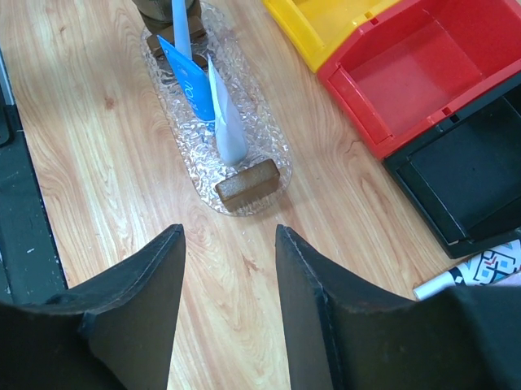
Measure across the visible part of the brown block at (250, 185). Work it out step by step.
Actual span: about 5.8 cm
Opposite edges: (221, 199), (278, 172)
Span in pixels = sqrt((278 - 221)^2 + (199 - 172)^2) = 63 px
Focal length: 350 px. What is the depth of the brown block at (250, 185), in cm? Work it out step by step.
Distance from the camera = focal length * actual span / span in pixels = 350 * 5.8 / 63 = 32.2 cm
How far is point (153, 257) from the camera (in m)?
0.105
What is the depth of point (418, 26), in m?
0.402
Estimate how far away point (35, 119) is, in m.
0.441
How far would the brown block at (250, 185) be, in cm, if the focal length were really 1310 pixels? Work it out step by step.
Distance from the camera = focal length * actual span / span in pixels = 1310 * 5.8 / 63 = 120.6 cm
